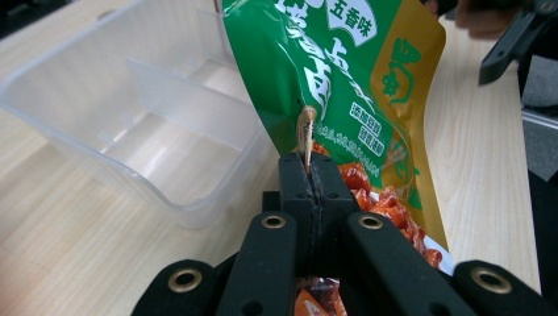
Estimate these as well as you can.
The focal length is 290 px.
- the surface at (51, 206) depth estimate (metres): 0.224
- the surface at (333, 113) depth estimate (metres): 0.128
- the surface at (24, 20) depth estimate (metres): 1.611
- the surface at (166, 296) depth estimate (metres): 0.052
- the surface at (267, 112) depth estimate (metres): 0.124
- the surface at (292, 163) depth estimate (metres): 0.098
